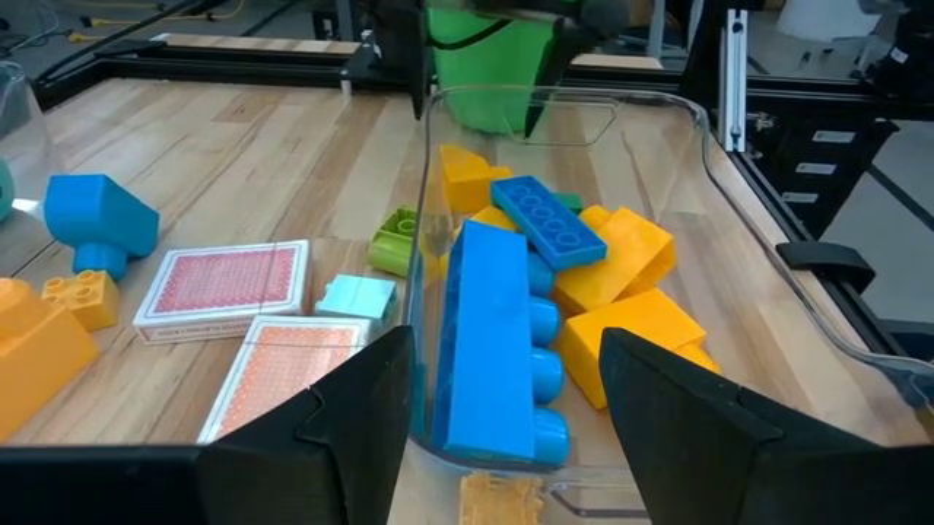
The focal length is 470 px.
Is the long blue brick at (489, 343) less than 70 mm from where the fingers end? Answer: no
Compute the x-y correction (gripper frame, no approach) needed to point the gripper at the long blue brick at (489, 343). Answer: 1 mm left; 53 mm down
